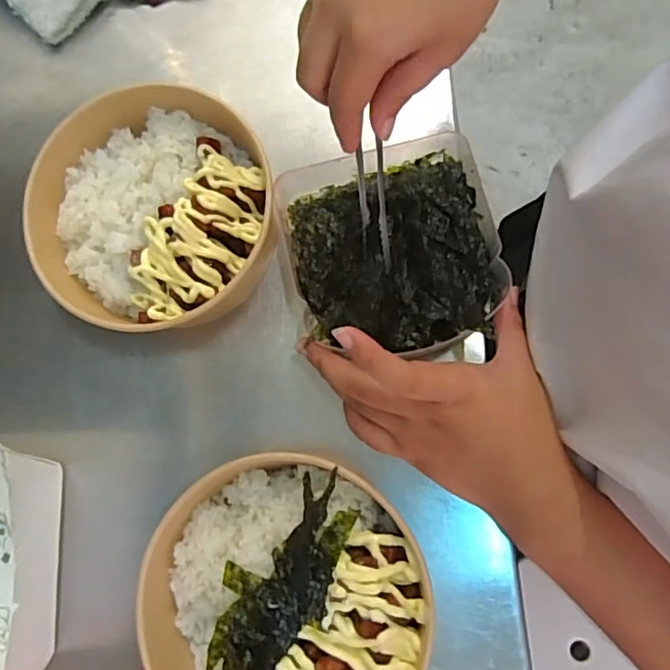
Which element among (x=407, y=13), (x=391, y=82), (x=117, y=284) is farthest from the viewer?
(x=117, y=284)

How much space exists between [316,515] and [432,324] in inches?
4.86

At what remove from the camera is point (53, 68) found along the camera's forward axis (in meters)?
0.412

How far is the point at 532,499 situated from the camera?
29.4cm

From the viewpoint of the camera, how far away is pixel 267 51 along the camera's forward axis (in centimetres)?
39.3

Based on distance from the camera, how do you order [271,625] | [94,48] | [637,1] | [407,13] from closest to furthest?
[407,13] < [271,625] < [94,48] < [637,1]

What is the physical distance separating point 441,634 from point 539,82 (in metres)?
1.258

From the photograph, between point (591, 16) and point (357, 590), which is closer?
point (357, 590)

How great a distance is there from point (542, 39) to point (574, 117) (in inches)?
7.99

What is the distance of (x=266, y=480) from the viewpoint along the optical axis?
0.311 metres

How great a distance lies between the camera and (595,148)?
27.9 cm

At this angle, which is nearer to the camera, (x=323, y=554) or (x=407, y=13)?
(x=407, y=13)

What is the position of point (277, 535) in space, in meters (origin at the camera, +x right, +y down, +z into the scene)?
(-0.029, 0.103, 0.296)

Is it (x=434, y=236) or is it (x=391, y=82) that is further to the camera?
(x=434, y=236)

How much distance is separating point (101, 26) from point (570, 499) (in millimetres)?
439

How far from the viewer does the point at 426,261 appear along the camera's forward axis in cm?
33.6

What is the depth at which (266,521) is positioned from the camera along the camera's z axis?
0.302 metres

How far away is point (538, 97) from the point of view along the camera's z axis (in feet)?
4.121

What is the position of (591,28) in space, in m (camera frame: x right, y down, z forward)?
(0.576, -0.689, 1.255)

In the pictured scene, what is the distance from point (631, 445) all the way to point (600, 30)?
1.324 m

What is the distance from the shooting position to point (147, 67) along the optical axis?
1.318 ft

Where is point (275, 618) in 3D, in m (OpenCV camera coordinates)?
(-0.028, 0.136, 0.279)

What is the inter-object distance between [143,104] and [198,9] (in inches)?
4.45
